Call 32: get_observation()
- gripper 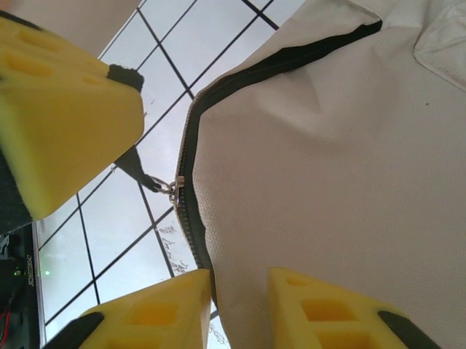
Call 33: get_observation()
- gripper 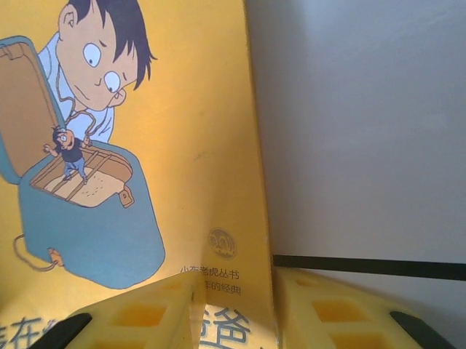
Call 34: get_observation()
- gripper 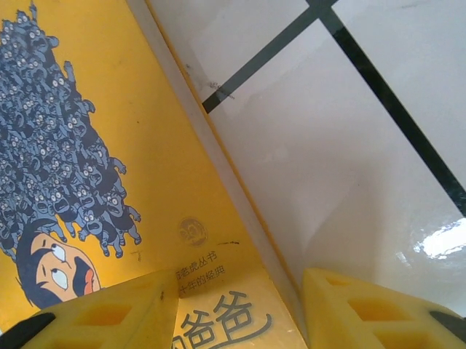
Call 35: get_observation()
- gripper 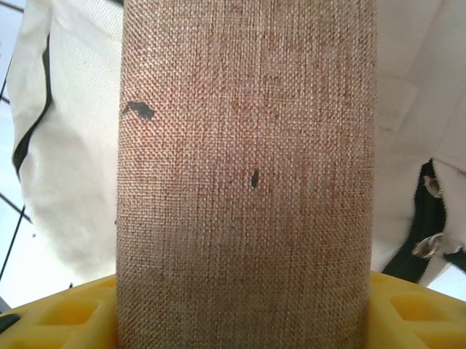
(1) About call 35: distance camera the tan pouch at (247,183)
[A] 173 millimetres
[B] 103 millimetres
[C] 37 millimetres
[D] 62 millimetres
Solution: D
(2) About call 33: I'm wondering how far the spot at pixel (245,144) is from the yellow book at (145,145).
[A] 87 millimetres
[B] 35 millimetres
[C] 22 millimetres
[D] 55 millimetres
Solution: B
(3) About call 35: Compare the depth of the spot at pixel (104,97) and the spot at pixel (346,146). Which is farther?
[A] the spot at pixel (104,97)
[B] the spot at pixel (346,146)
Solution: A
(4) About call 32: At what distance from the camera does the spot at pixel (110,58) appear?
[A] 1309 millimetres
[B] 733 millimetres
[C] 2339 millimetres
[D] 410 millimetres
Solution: D
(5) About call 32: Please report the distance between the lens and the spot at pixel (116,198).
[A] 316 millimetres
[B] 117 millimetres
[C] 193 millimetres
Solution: A
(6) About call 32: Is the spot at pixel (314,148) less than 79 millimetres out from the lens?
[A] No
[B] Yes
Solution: A
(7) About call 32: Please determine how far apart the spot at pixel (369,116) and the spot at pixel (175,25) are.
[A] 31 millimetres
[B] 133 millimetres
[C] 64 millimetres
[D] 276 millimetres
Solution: D
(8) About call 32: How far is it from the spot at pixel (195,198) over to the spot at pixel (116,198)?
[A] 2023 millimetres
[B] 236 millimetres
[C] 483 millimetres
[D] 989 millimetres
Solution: B
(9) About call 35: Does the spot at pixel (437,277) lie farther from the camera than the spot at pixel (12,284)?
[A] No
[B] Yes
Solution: A
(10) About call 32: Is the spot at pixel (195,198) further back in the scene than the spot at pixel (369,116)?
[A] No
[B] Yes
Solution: A
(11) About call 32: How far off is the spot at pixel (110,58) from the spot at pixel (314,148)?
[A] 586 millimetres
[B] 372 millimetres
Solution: B
